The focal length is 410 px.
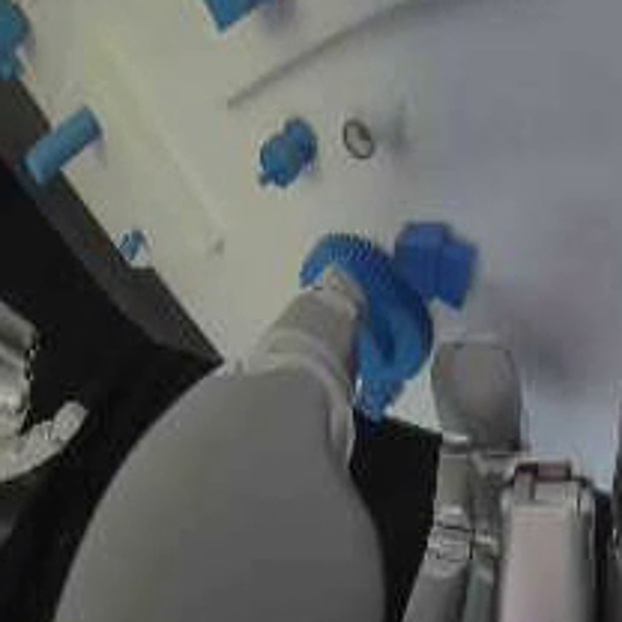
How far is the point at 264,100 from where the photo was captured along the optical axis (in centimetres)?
14.2

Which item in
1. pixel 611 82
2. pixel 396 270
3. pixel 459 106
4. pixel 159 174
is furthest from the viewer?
pixel 159 174

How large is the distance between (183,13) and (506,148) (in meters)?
0.11

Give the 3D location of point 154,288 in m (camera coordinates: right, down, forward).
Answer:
(-0.151, -0.022, 0.383)

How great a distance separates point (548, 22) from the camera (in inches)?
2.80

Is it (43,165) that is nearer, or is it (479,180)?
(479,180)

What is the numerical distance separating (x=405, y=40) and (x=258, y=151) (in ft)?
0.26

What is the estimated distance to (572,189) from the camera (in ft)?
0.29

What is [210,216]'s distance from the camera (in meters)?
0.22

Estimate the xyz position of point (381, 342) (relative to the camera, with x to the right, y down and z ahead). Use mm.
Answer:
(27, 10, 156)

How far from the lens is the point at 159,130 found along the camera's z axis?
187 millimetres

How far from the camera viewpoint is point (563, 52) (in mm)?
73

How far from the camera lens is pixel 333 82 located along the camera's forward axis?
12.0 cm

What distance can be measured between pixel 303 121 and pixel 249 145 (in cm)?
3.3

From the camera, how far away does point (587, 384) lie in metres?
0.12

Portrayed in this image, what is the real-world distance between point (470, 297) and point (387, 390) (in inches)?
2.27

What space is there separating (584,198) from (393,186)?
0.06 meters

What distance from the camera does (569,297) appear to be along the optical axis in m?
0.11

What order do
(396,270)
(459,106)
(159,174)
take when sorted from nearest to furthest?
(459,106) → (396,270) → (159,174)

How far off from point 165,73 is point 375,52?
0.314 ft

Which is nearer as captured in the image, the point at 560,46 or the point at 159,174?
the point at 560,46

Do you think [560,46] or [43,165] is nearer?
[560,46]

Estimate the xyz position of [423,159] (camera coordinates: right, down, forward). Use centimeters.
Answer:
(3.2, -3.7, 11.7)
